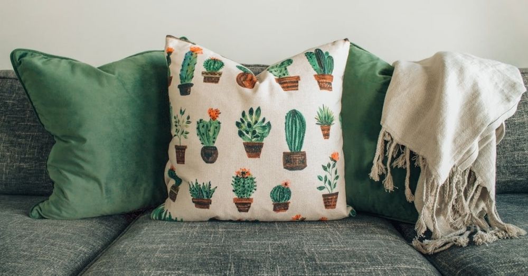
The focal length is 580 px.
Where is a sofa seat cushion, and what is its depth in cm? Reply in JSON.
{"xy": [262, 250], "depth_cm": 123.8}
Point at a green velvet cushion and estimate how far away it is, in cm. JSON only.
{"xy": [365, 139], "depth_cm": 143.8}
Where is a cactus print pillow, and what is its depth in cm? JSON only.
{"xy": [254, 137], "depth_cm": 135.7}
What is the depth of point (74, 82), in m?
1.406
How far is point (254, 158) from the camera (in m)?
1.357
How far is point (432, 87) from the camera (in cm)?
139.8
